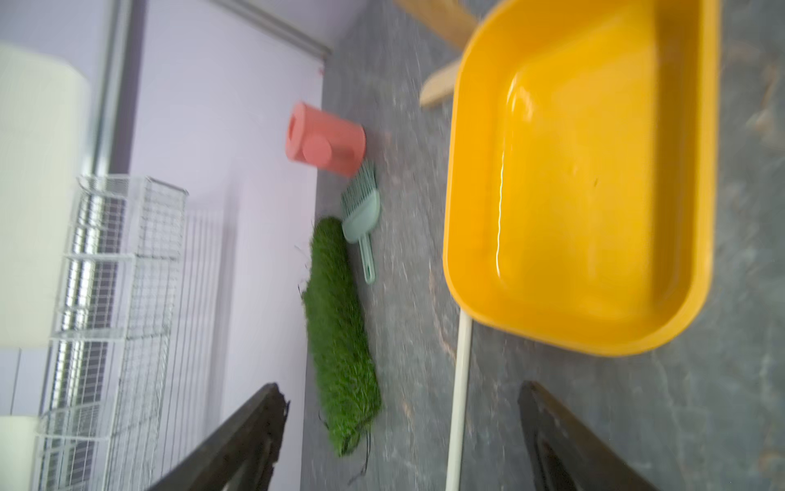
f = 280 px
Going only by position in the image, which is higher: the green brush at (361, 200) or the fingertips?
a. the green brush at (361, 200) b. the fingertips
a.
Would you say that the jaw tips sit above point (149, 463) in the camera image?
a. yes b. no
a.
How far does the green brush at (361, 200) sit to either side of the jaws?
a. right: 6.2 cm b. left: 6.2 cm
b.
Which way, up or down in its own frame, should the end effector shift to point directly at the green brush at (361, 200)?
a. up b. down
b.
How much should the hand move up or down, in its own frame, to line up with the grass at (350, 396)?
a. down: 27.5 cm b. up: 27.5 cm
a.
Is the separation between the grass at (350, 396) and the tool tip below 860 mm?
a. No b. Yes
b.
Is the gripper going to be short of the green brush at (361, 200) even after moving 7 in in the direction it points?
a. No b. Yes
b.
